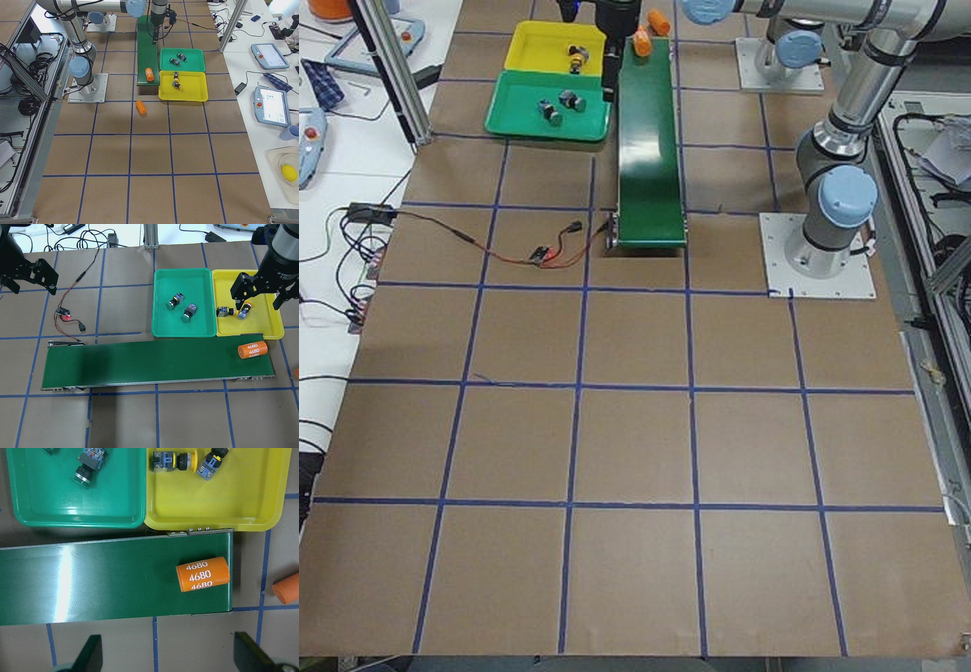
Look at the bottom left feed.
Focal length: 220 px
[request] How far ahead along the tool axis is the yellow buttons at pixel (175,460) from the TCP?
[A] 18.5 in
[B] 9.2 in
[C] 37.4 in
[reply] B
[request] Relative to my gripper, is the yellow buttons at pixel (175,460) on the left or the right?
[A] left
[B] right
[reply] B
